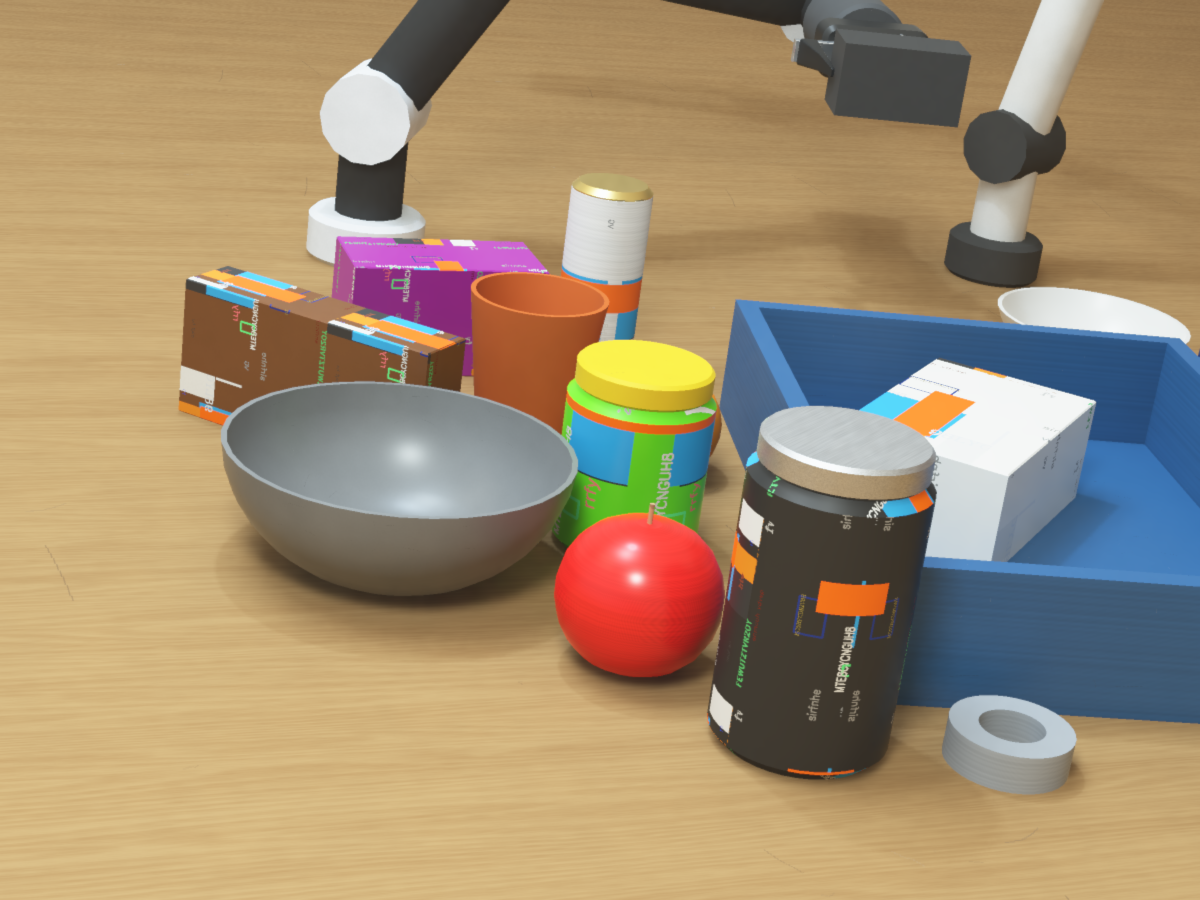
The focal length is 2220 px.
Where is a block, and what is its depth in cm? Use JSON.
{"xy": [897, 78], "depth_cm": 154.2}
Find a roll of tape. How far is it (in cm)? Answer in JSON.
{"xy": [1008, 744], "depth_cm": 102.6}
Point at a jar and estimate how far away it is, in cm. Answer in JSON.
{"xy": [637, 434], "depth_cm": 116.7}
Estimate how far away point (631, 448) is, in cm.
117.0
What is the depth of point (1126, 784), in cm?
104.4
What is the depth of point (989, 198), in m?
1.793
